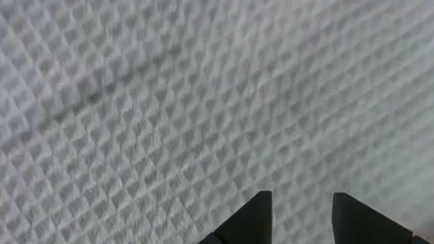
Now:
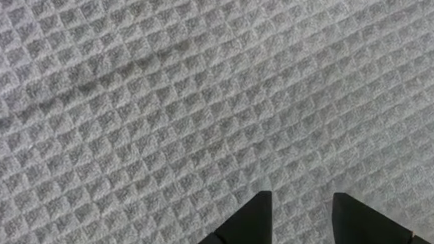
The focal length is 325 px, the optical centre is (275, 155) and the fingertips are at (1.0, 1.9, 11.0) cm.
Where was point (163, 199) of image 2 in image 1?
[170, 190]
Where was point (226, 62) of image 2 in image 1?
[215, 62]
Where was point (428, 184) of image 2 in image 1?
[412, 157]
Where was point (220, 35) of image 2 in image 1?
[208, 38]
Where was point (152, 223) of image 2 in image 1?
[162, 213]
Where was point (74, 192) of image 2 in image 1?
[91, 191]
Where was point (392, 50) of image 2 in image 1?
[367, 36]
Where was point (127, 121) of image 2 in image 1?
[132, 123]
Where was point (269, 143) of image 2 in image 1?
[261, 132]
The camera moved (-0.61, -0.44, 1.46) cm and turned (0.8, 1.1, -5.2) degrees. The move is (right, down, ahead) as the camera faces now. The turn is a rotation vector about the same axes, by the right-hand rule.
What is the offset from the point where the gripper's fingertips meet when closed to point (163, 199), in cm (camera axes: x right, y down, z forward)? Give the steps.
In image 1: (170, 190)
Lens distortion: small
Corrected for the turn = (170, 190) rotated by (-0.8, -1.1, 5.2) degrees = (160, 185)
Disparity in y = 185 - 199 = -14 px
Pixels from centre = 185 - 155 = 30 px
Depth = (focal length * move down - pixels from centre * move ahead) / disparity = (325 * (-0.44) - 30 * 1.46) / (-14) = (-143 - 43.8) / (-14) = -186.8 / (-14) = 13.3 cm
Right of the camera = (x - centre x) * depth / focal length = (163 - 275) * 13.3 / 325 = -4.6 cm
Down from the camera = (y - centre y) * depth / focal length = (199 - 155) * 13.3 / 325 = 1.8 cm
Offset = (right, down, depth) - fingertips = (-4.6, 1.8, 13.3) - (1.0, 1.9, 11.0) = (-5.6, -0.1, 2.3) cm
If I closed now, would that point be between the fingertips? no
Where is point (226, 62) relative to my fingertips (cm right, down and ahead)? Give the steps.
In image 1: (215, 62)
Lens distortion: small
Corrected for the turn = (215, 62) rotated by (-0.8, -1.1, 5.2) degrees = (217, 61)
Disparity in x = 217 - 226 = -9 px, too small to triangulate
Depth: about 13.8 cm
Right of the camera = (x - centre x) * depth / focal length = (226 - 275) * 13.8 / 325 = -2.1 cm
Down from the camera = (y - centre y) * depth / focal length = (62 - 155) * 13.8 / 325 = -3.9 cm
Offset = (right, down, depth) - fingertips = (-2.1, -3.9, 13.8) - (1.0, 1.9, 11.0) = (-3.1, -5.8, 2.8) cm
If I closed now, would that point be between the fingertips? no
